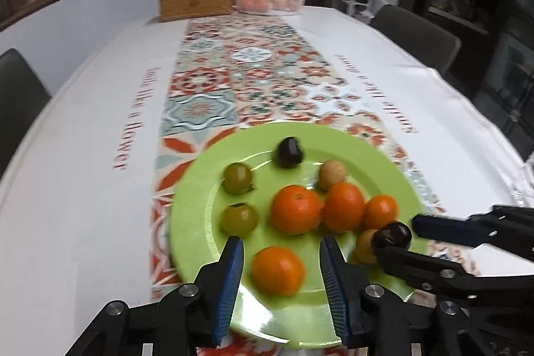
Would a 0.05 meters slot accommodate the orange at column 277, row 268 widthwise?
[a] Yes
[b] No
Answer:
a
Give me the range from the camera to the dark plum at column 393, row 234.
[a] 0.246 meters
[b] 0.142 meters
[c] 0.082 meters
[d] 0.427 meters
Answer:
b
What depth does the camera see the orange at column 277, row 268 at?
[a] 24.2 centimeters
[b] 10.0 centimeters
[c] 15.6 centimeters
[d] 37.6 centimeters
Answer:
c
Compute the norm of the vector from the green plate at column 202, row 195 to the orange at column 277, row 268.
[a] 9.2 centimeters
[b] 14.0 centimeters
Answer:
a
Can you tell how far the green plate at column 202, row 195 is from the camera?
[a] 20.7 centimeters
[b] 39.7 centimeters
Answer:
a
